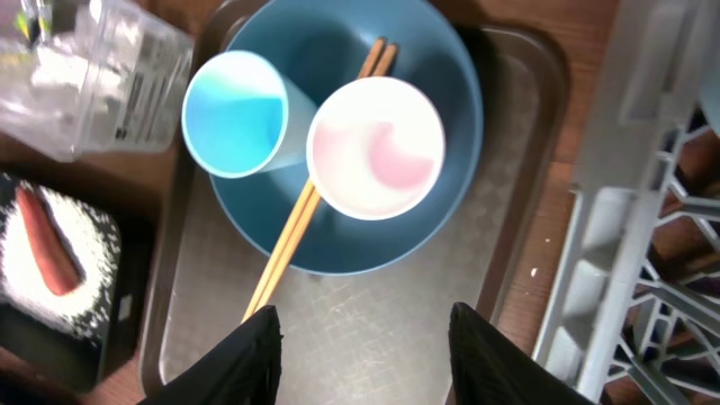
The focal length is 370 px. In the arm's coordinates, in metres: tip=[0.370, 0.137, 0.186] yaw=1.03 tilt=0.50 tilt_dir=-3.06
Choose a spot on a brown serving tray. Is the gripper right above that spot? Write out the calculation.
Brown serving tray: at (366, 356)
Going straight down, the gripper lands at: (435, 239)
Offset right in the image: about -0.056 m
Offset up in the image: about -0.099 m
Image right, in the arm's axes = (cos(yaw), sin(yaw)) = (cos(1.03), sin(1.03)) = (0.515, 0.857)
Image up, in the arm's axes = (-sin(yaw), cos(yaw)) = (-0.857, 0.515)
Move = offset right * image right + offset up * image up = -0.056 * (0.515, 0.857) + (-0.099) * (-0.857, 0.515) = (0.056, -0.099) m
New position = tip + move = (0.370, 0.137) + (0.056, -0.099) = (0.426, 0.038) m
Length of the move = sqrt(0.056^2 + (-0.099)^2) = 0.114 m
Lined up (within 0.02 m)? 0.114 >= 0.02, so no
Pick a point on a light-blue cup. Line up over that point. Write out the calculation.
Light-blue cup: at (249, 111)
Going straight down, the gripper lands at: (435, 239)
Offset right in the image: about -0.138 m
Offset up in the image: about 0.098 m
Image right, in the arm's axes = (cos(yaw), sin(yaw)) = (cos(1.03), sin(1.03)) = (0.515, 0.857)
Image up, in the arm's axes = (-sin(yaw), cos(yaw)) = (-0.857, 0.515)
Move = offset right * image right + offset up * image up = -0.138 * (0.515, 0.857) + 0.098 * (-0.857, 0.515) = (-0.155, -0.068) m
New position = tip + move = (0.370, 0.137) + (-0.155, -0.068) = (0.215, 0.069) m
Length of the move = sqrt((-0.155)^2 + (-0.068)^2) = 0.169 m
Lined up before moving (within 0.02 m)? 0.169 >= 0.02, so no
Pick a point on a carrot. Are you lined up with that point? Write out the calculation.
Carrot: at (61, 277)
Going straight down, the gripper lands at: (435, 239)
Offset right in the image: about -0.383 m
Offset up in the image: about -0.054 m
Image right, in the arm's axes = (cos(yaw), sin(yaw)) = (cos(1.03), sin(1.03)) = (0.515, 0.857)
Image up, in the arm's axes = (-sin(yaw), cos(yaw)) = (-0.857, 0.515)
Move = offset right * image right + offset up * image up = -0.383 * (0.515, 0.857) + (-0.054) * (-0.857, 0.515) = (-0.151, -0.356) m
New position = tip + move = (0.370, 0.137) + (-0.151, -0.356) = (0.219, -0.219) m
Length of the move = sqrt((-0.151)^2 + (-0.356)^2) = 0.387 m
Lined up (within 0.02 m)? 0.387 >= 0.02, so no
